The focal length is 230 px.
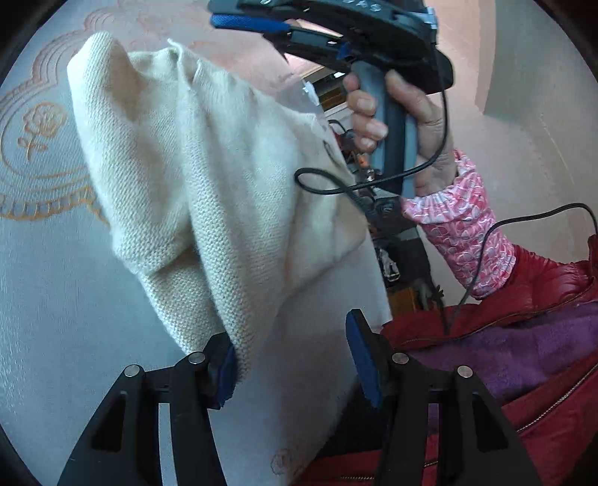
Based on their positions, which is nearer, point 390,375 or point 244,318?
point 390,375

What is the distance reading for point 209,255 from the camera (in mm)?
107

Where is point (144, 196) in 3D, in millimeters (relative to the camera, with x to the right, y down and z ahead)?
(-78, -29, 95)

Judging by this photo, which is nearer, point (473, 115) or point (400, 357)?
point (400, 357)

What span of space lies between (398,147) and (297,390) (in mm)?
249

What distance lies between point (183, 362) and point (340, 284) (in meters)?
0.307

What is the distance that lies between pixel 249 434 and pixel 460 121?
4.044 metres

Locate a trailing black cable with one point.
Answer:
(378, 183)

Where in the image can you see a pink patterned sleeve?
(464,228)

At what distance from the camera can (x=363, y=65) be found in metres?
0.149

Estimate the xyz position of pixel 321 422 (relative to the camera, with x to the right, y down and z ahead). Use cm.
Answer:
(2.5, 18.6, 20.1)

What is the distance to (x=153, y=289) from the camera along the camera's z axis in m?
0.100

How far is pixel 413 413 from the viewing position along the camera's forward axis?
0.048 meters

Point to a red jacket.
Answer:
[553, 299]

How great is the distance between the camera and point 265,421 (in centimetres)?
14.4

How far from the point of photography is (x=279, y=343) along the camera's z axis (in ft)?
0.639

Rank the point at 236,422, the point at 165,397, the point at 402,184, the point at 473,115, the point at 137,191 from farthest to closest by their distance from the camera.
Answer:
the point at 473,115
the point at 402,184
the point at 236,422
the point at 137,191
the point at 165,397

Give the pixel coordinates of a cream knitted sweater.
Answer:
[209,194]

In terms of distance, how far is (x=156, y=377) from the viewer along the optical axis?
6.5 centimetres

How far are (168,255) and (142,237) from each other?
17mm

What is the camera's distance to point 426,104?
144 millimetres
